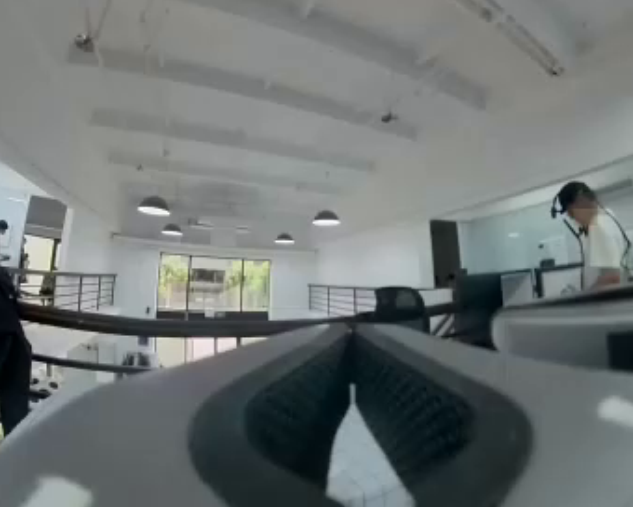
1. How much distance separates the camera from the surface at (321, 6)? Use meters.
1.85
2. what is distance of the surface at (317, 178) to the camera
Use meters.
5.21
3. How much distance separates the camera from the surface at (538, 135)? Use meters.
2.39
